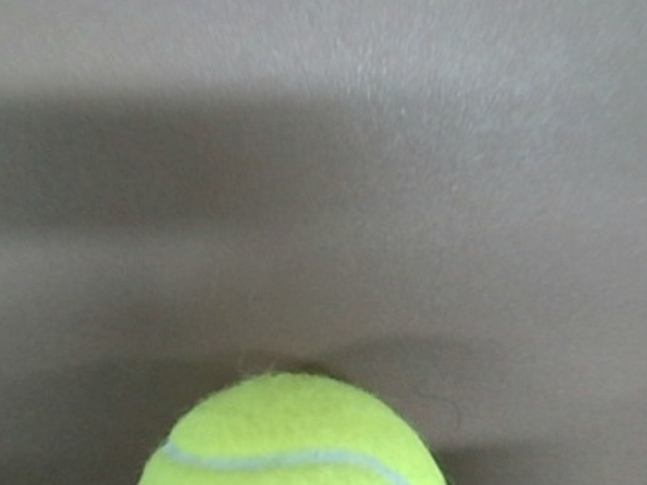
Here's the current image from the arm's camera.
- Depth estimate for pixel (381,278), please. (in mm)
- 168 millimeters, roughly.
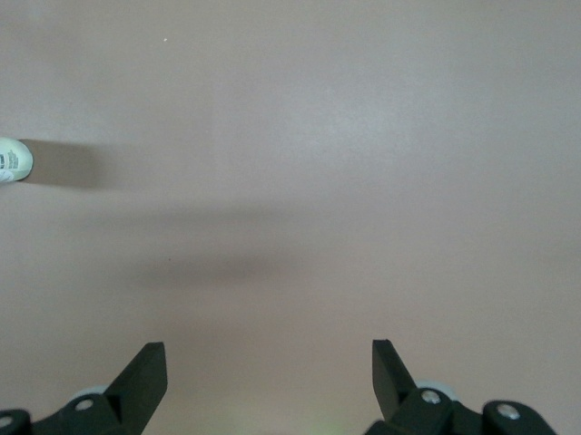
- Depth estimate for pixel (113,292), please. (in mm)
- 642 millimeters, roughly.
